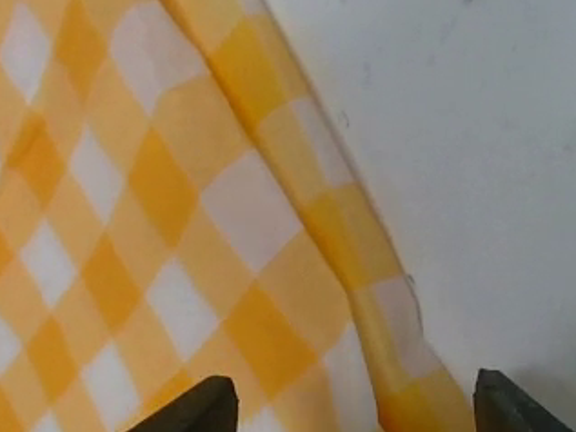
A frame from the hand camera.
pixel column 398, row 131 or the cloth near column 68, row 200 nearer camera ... pixel column 398, row 131
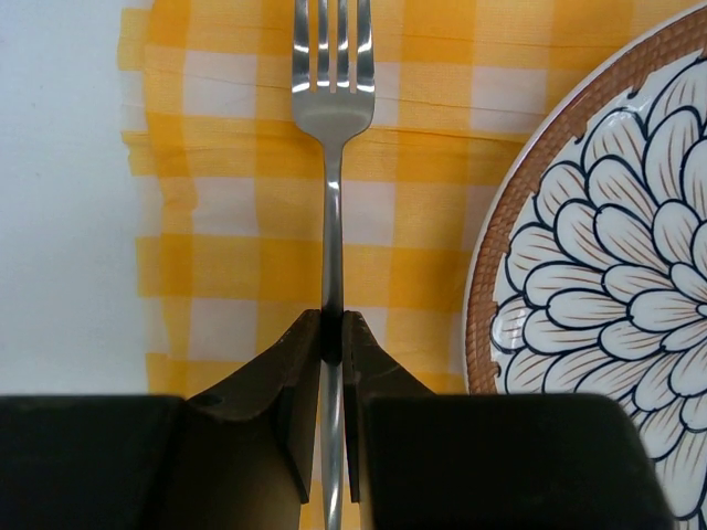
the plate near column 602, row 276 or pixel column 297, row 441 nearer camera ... pixel column 297, row 441
